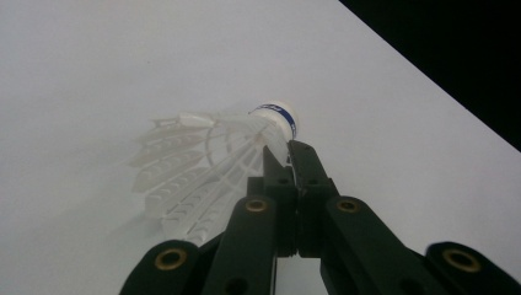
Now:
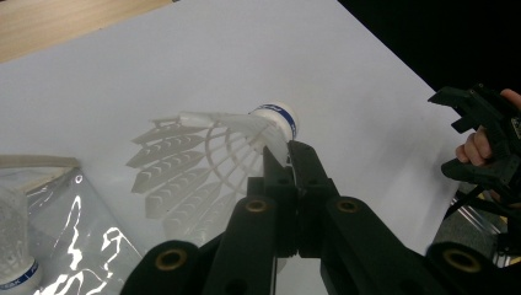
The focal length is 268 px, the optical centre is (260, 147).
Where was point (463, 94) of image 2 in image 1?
moved
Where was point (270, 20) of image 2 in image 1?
[281, 50]
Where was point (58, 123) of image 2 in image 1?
out of view
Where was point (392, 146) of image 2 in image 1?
out of view
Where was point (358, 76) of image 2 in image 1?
[446, 163]
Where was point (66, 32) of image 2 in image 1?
out of view
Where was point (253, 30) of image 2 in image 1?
[247, 63]
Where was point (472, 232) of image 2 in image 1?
out of view
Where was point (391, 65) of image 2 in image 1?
[488, 143]
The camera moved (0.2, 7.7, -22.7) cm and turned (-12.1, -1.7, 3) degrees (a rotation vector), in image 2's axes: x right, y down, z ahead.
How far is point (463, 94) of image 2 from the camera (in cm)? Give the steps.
Match in image 1: it moved, so can't triangulate
Estimated depth ≈ 31.4 cm
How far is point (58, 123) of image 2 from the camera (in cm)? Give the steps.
Match in image 1: out of view, so can't triangulate
Estimated depth ≈ 27.5 cm
